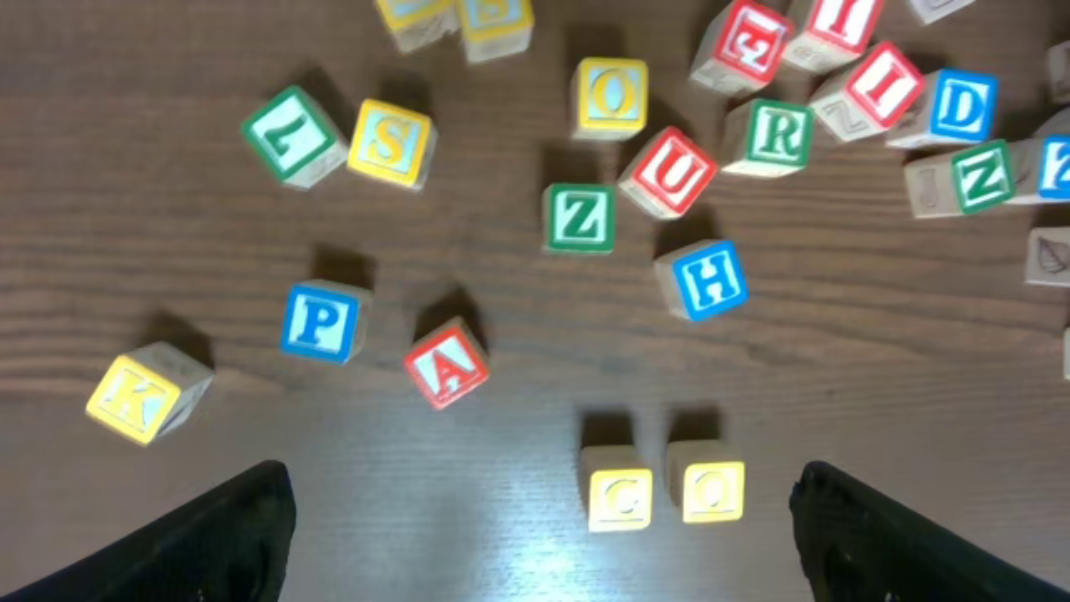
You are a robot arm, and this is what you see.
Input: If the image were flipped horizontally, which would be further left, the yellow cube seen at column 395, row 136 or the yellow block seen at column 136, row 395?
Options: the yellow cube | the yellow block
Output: the yellow cube
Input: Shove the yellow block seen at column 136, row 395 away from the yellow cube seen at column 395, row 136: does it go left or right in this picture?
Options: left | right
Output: left
